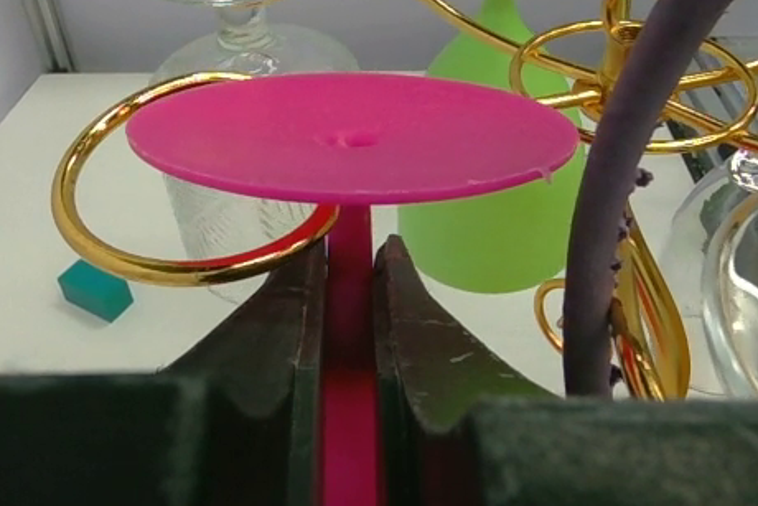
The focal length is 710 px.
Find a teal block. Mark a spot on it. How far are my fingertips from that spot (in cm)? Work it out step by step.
Where the fingertips would meet: at (347, 252), depth ≈ 14.9 cm
Teal block: at (96, 290), depth ≈ 53.7 cm
Ahead = object depth − fingertip depth = 53.7 − 14.9 = 38.8 cm
Right of the fingertips ≈ -19.0 cm
Down from the fingertips ≈ 8.0 cm
Distance = √(ahead² + right² + down²) = √(38.8² + (-19.0)² + 8.0²) = 43.9 cm
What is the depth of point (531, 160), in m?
0.108
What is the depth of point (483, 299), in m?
0.536
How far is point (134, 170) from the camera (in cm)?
69.2
